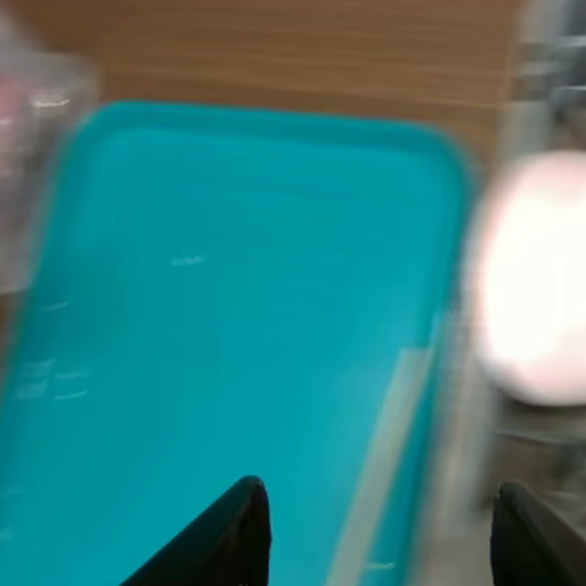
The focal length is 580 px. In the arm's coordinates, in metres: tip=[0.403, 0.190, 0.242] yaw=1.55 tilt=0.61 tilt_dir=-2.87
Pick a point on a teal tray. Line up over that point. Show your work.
Teal tray: pixel (227, 357)
Where the gripper would land: (450, 436)
Error right in the picture: about -0.150 m
Error up in the picture: about 0.038 m
Picture right, in the arm's axes = (cos(yaw), sin(yaw)) = (cos(1.55), sin(1.55)) = (0.021, 1.000)
Picture up, in the arm's axes = (-sin(yaw), cos(yaw)) = (-1.000, 0.021)
Move = error right * picture right + error up * picture up = -0.150 * (0.021, 1.000) + 0.038 * (-1.000, 0.021) = (-0.041, -0.149) m
Target = tip + move = (0.403, 0.190) + (-0.041, -0.149) = (0.362, 0.041) m
Length of the move = sqrt((-0.041)^2 + (-0.149)^2) = 0.155 m
Lined up to begin with (within 0.02 m)? 0.155 >= 0.02, so no
